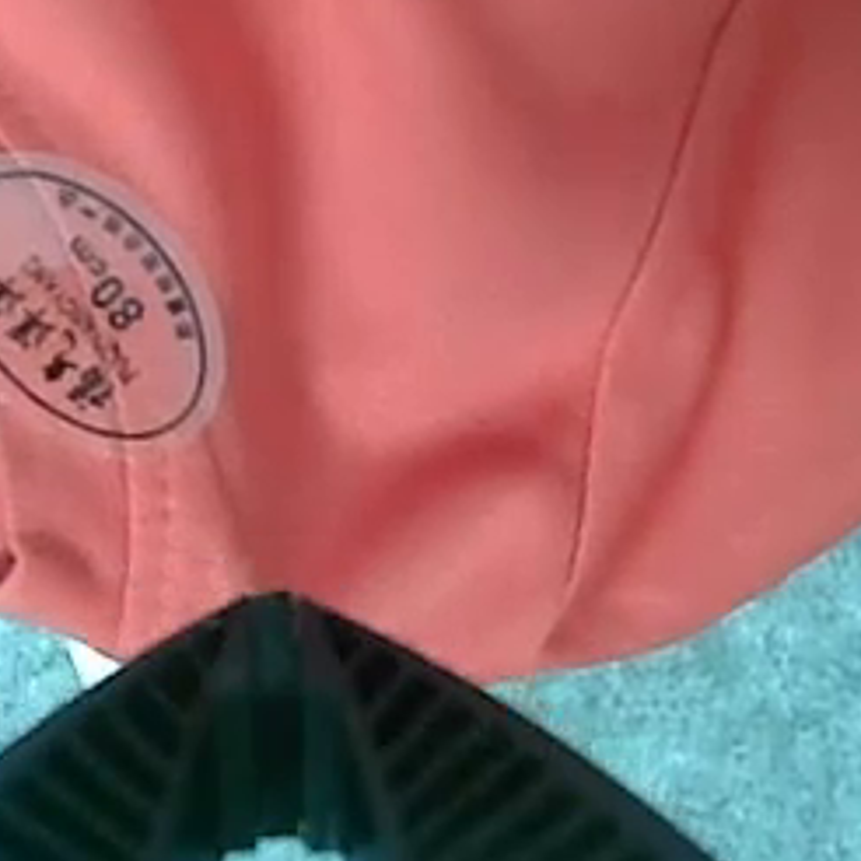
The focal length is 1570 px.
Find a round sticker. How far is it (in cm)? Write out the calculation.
Pixel: (85, 299)
Edge pixels: (6, 377), (152, 231)
Apparent size = sqrt((152 - 6)^2 + (377 - 231)^2) = 206 px
True size: about 2.2 cm
Depth = focal length * true size / apparent size = 1570 * 2.2 / 206 = 16.8 cm
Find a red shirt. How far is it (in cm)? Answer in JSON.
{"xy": [432, 57], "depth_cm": 18.1}
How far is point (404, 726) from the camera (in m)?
0.112
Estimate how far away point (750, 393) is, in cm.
20.2
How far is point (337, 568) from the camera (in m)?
0.187
